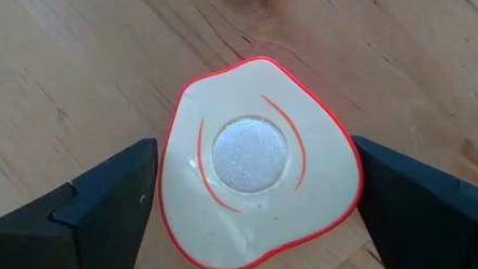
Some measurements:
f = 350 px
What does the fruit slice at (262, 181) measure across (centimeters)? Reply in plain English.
The physical width of the fruit slice at (262, 181) comes out to 5.3 centimeters.
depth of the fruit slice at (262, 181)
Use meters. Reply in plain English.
The fruit slice at (262, 181) is at a depth of 0.094 meters.
